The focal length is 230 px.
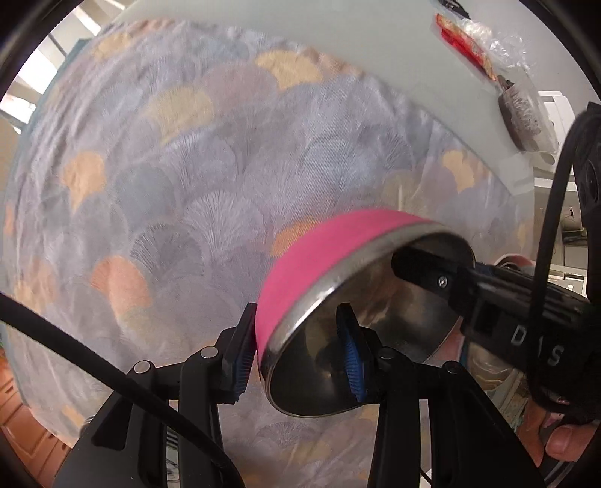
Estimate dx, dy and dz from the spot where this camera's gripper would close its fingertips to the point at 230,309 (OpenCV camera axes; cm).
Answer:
(-4.5, 0.3, 1.8)

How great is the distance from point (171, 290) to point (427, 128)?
25.3cm

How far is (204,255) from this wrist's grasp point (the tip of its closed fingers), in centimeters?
6.9

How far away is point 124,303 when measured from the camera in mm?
129

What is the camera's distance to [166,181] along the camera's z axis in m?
0.131

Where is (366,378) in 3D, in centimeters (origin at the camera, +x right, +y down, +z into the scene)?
(2.4, 4.3, 6.8)

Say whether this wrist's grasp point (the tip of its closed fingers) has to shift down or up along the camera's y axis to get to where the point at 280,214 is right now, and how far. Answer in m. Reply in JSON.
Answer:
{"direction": "up", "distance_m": 0.059}

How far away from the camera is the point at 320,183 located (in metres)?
0.154

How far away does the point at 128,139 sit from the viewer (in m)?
0.120

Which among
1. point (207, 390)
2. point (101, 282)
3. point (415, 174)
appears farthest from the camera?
point (415, 174)

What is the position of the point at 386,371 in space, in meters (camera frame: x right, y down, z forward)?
(0.031, 0.042, 0.069)

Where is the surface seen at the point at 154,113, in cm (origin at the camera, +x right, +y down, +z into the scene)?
(-10.4, -10.1, 12.2)

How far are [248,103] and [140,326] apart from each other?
0.178 meters

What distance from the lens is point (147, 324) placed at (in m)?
0.135

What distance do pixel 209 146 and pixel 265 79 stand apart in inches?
2.73

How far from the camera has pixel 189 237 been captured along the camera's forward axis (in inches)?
5.45

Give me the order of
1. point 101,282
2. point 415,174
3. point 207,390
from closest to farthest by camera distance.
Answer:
point 207,390, point 101,282, point 415,174

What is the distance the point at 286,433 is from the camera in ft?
0.543

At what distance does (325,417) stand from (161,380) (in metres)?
0.169

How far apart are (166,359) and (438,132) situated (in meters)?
0.310

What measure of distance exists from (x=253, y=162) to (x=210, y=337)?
0.123 m

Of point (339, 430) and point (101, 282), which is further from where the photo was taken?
point (339, 430)

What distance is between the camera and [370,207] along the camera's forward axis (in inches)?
6.44

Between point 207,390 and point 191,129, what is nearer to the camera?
point 207,390

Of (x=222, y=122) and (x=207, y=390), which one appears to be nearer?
(x=207, y=390)

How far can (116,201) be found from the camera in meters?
0.123

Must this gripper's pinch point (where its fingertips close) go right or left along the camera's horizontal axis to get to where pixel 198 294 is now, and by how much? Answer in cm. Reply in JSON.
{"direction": "left", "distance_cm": 6.5}
